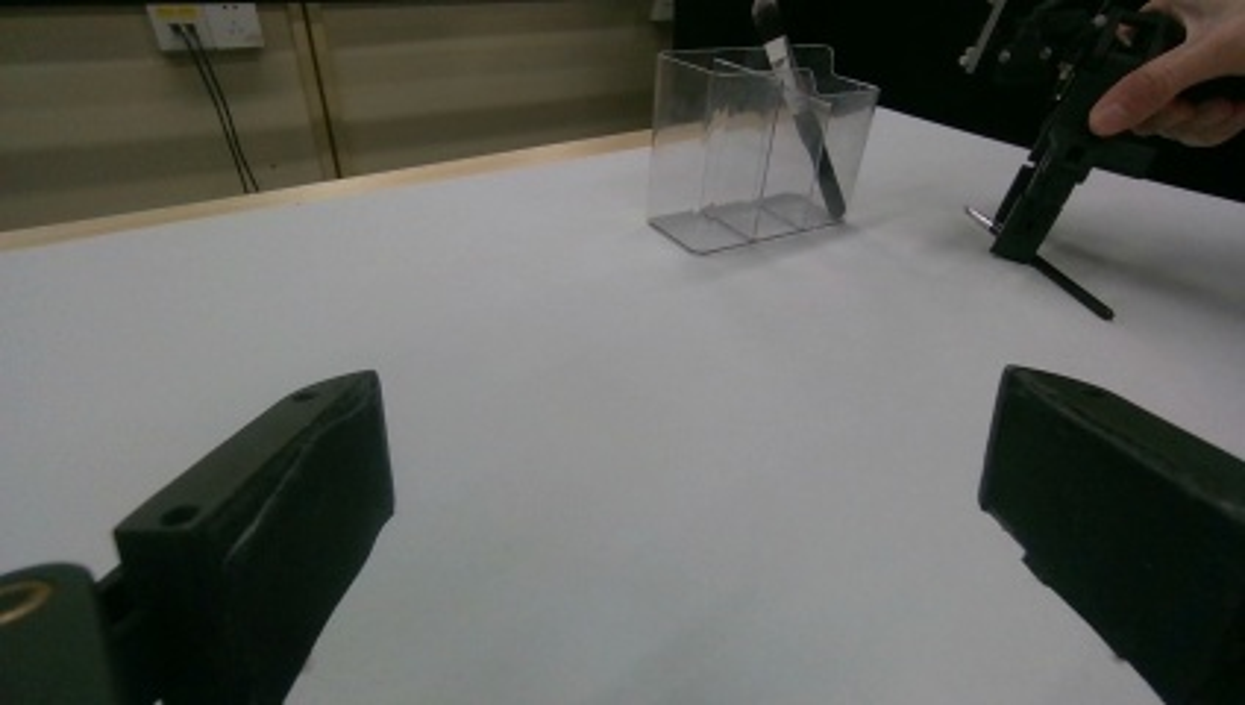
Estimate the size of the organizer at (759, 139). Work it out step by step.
Real size ≈ 12.9 cm
Opposite edges: (653, 148), (861, 148)
Size in pixels = 861 - 653 = 208 px
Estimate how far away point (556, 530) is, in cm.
20.3
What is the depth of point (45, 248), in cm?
34.0
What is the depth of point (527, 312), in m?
0.311
